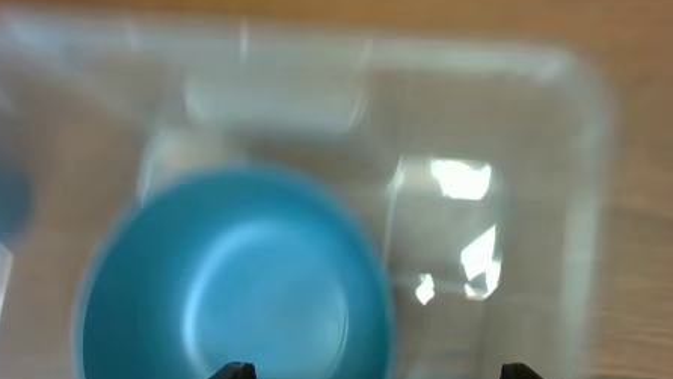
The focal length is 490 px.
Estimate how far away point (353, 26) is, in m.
0.336
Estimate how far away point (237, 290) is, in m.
0.297
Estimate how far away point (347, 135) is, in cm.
24.8
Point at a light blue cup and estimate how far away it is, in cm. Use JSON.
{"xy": [237, 277], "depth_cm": 29.7}
